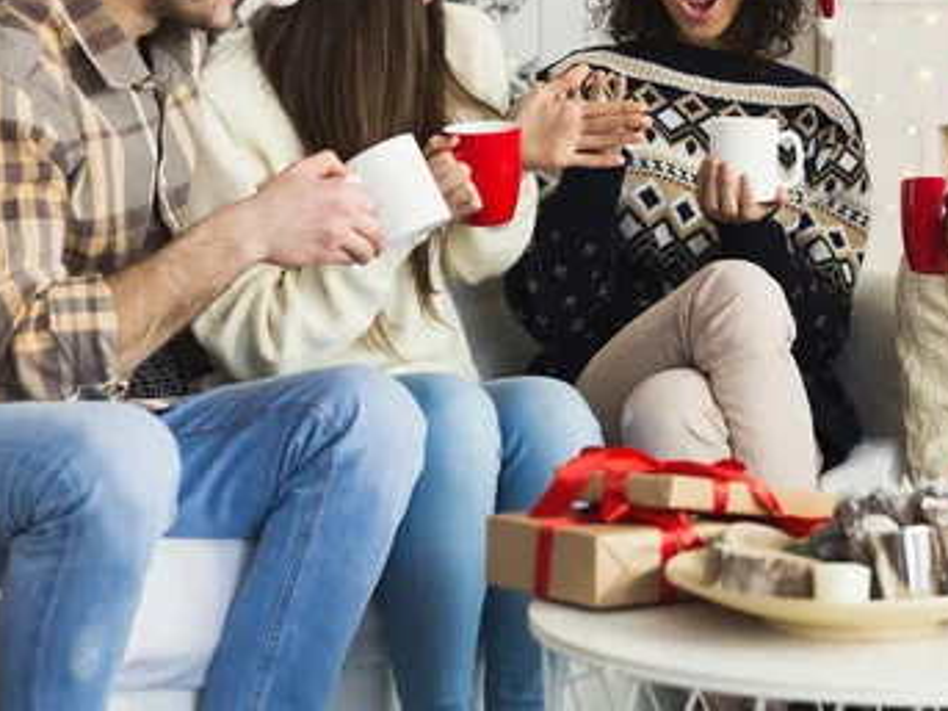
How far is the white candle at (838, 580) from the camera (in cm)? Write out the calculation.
Opposite edges: (812, 582), (871, 582)
Real span: about 4.2 cm
Span in the image = 871 - 812 = 59 px
Focal length: about 2310 px
Distance from the camera = focal length * real span / span in the image = 2310 * 4.2 / 59 = 164.4 cm
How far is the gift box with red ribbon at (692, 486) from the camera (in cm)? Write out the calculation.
Opposite edges: (591, 478), (836, 502)
Real span: about 20.0 cm
Span in the image = sqrt((836 - 591)^2 + (502 - 478)^2) = 246 px
Distance from the camera = focal length * real span / span in the image = 2310 * 20.0 / 246 = 187.8 cm
